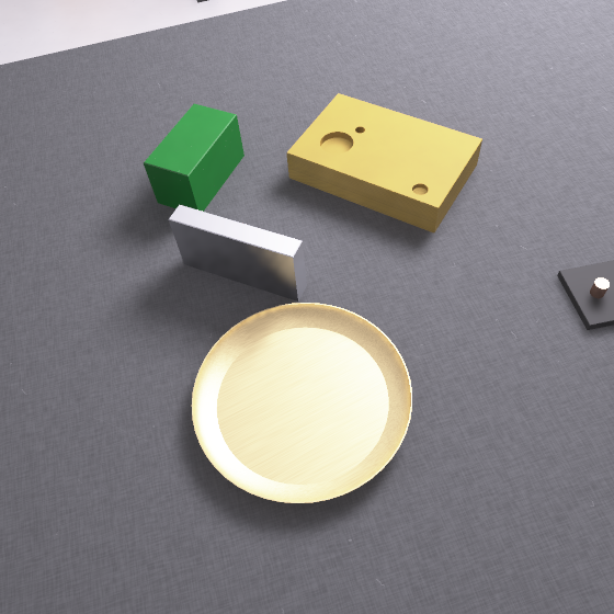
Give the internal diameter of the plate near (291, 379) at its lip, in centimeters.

18.9

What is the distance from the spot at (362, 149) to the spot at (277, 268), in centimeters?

18.9

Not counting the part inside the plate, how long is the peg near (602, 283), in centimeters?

1.5

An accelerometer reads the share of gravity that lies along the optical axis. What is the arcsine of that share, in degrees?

55

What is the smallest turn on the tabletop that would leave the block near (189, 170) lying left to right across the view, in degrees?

65

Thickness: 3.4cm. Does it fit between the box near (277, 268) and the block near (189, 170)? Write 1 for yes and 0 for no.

1

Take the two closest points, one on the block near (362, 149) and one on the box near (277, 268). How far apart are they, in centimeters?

12.3

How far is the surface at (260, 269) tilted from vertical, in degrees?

0

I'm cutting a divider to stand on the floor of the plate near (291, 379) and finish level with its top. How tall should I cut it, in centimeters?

1.4

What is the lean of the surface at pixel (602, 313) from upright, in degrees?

90

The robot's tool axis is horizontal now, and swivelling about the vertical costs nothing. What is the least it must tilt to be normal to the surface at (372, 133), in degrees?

90

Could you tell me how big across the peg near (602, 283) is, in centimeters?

1.3

